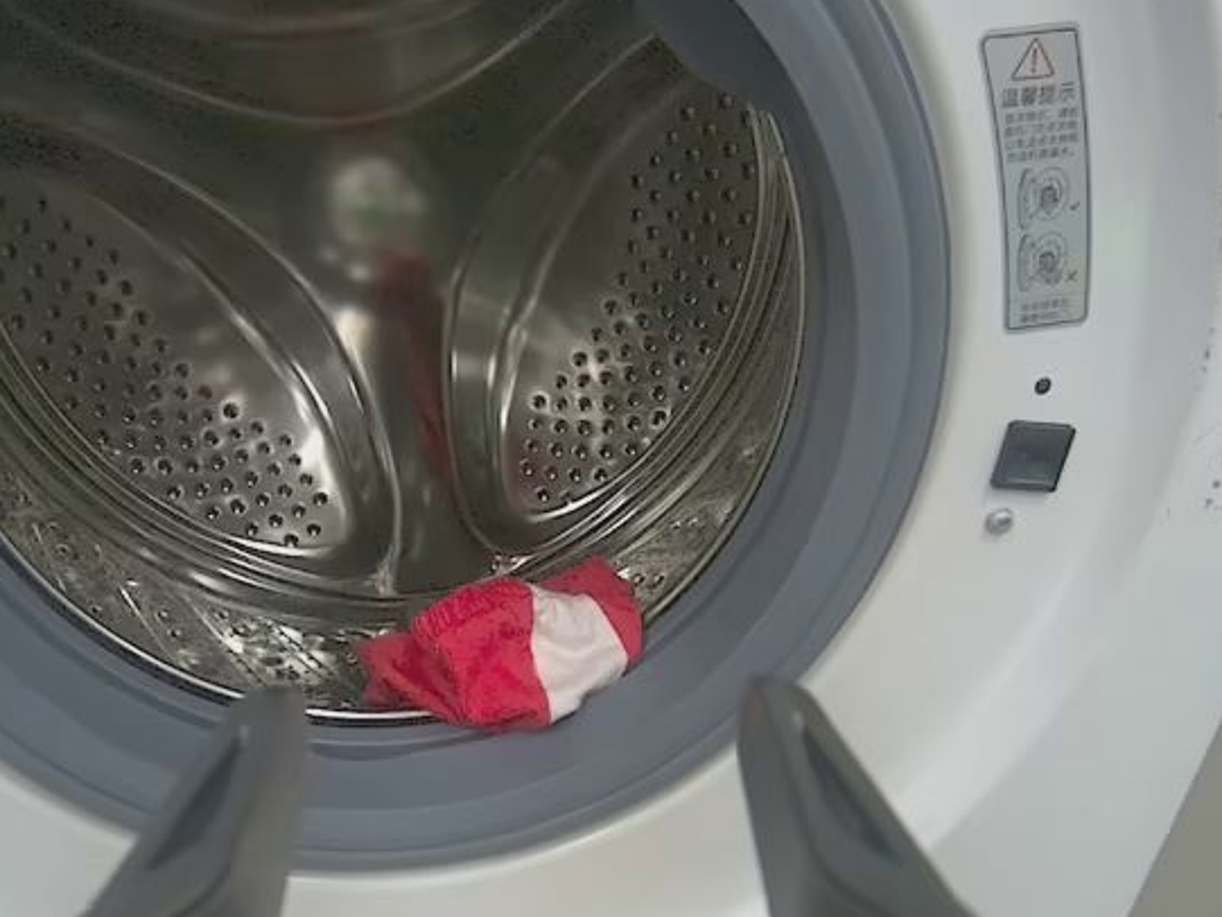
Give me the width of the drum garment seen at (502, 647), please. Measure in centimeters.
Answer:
Somewhere near 5.8 centimeters.
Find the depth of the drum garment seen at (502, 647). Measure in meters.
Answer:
Depth: 0.431 meters.
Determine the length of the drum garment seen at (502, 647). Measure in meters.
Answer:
Looks like 0.116 meters.
